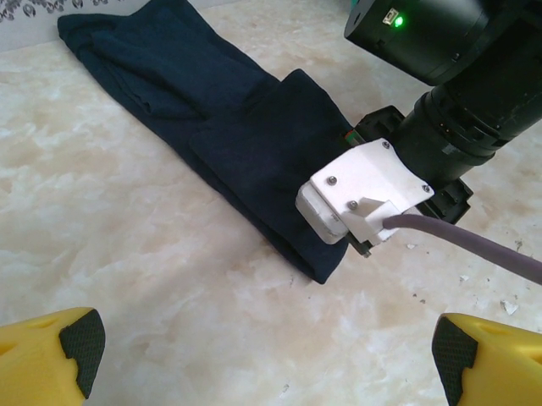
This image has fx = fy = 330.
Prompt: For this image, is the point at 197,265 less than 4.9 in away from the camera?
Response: No

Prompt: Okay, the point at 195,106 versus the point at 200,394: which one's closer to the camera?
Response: The point at 200,394

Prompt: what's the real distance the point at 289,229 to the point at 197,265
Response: 3.4 in

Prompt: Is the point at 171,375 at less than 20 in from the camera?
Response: Yes

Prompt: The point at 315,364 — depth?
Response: 9.9 in

